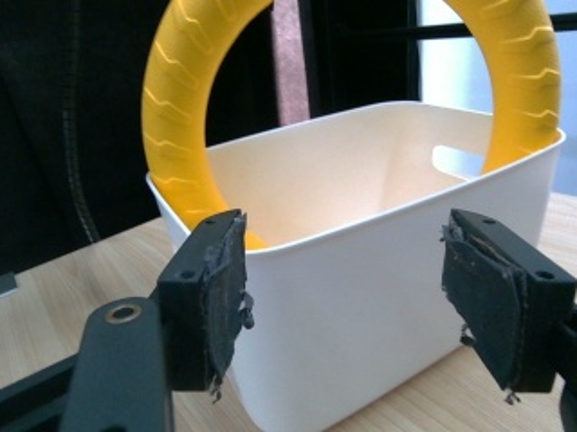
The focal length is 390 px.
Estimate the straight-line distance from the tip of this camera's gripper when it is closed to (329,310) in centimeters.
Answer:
9.2

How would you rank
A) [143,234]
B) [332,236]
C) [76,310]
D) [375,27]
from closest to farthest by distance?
[332,236] → [76,310] → [143,234] → [375,27]

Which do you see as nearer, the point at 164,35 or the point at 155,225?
the point at 164,35

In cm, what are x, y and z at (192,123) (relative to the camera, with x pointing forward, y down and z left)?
(26.0, -6.1, 6.2)

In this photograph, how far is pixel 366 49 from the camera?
1441 millimetres

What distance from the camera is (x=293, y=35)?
4.784 ft

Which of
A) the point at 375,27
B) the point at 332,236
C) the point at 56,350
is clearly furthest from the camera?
the point at 375,27

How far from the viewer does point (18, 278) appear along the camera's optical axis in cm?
48.1

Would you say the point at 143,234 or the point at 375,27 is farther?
the point at 375,27

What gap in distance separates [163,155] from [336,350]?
164mm

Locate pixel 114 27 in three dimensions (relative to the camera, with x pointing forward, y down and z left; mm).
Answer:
(1110, -523, 480)

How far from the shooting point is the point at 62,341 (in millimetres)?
368

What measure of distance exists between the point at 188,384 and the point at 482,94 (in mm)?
1894

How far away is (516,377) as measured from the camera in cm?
7.2

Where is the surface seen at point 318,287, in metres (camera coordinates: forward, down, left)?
(0.185, 0.034, -0.014)

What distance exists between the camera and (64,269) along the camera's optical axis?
1.598 ft

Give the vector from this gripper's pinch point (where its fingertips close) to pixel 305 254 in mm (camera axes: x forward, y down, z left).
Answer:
(61, 11, 8)

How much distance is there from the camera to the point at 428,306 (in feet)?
0.771

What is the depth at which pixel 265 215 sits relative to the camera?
36.0 cm

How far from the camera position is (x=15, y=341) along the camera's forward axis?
378 mm

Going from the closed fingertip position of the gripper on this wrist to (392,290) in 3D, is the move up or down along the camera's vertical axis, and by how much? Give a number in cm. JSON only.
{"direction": "down", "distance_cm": 3.4}

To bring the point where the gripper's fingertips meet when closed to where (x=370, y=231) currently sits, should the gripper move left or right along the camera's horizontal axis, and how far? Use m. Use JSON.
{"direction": "right", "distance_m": 0.024}

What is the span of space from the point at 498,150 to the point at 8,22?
3.859 ft

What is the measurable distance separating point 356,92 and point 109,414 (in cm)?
161.8

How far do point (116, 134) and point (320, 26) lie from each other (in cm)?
81.2

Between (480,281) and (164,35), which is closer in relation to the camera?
(480,281)
